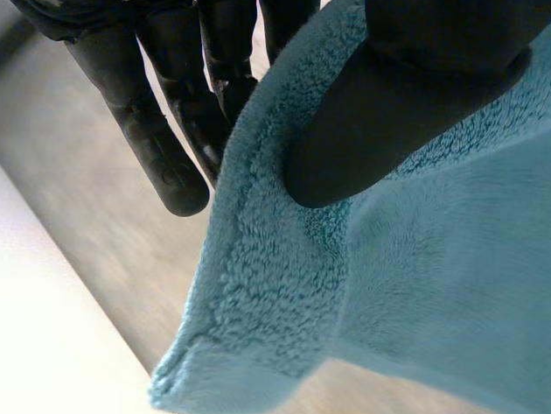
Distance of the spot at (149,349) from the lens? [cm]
Roughly 68.8 centimetres.
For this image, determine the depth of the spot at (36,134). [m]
About 0.896 metres.
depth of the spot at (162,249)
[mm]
It's about 703 millimetres away.
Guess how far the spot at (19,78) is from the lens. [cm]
Maybe 95.8 centimetres.
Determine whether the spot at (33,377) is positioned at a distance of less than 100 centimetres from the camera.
Yes.
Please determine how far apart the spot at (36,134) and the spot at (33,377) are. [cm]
About 60.8 centimetres apart.
